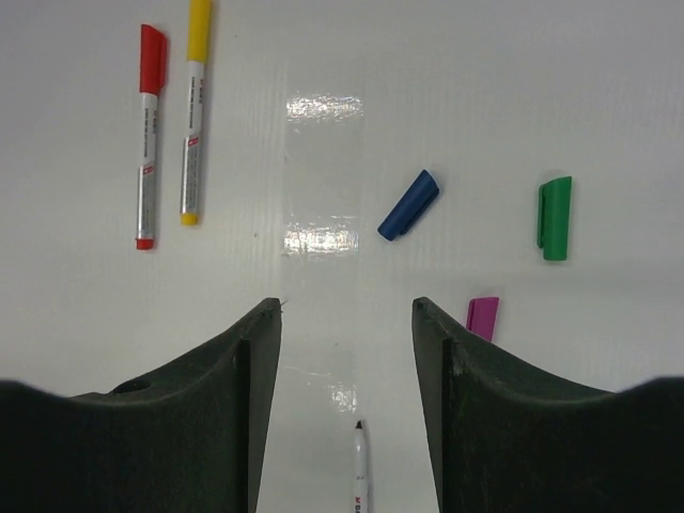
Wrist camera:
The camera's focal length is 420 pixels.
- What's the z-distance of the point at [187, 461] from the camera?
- Roughly 65 millimetres from the viewpoint.
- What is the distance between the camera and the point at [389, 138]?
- The camera is 235 millimetres from the point at [389, 138].
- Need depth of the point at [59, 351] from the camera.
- 305 millimetres.
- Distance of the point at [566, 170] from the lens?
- That's 213 millimetres.
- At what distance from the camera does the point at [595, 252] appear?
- It's roughly 211 millimetres from the lens.
